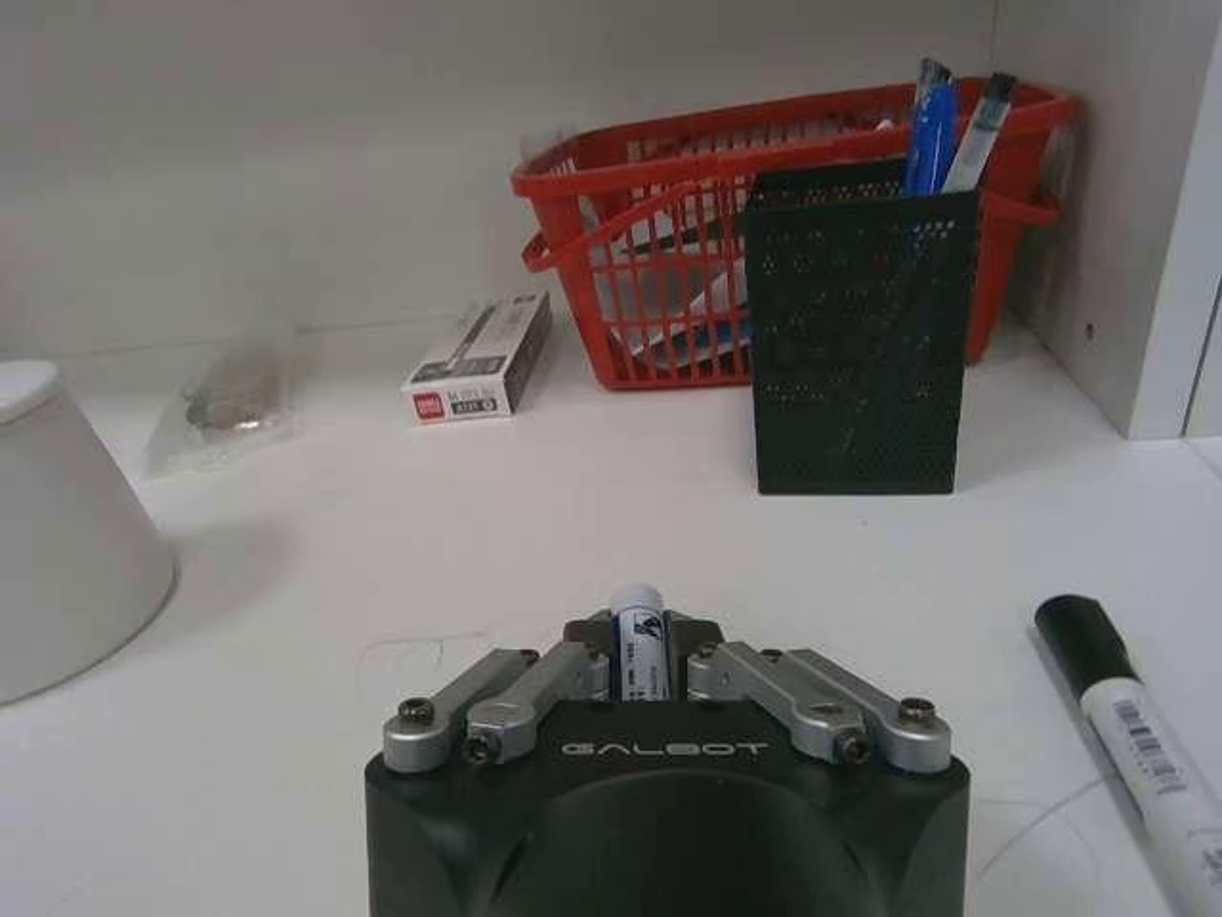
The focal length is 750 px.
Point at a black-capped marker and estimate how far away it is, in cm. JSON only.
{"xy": [1127, 734], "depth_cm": 16.7}
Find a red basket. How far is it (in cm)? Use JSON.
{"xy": [671, 211], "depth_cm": 32.5}
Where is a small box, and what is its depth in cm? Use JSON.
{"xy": [478, 358], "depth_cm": 41.6}
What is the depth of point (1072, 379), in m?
0.340
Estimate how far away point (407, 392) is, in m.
0.399
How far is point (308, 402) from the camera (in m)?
0.464
